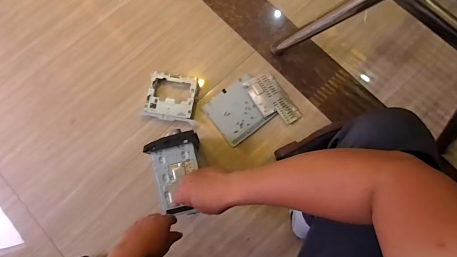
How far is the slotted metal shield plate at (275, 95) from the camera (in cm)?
89.3
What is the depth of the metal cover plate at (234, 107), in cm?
89.1
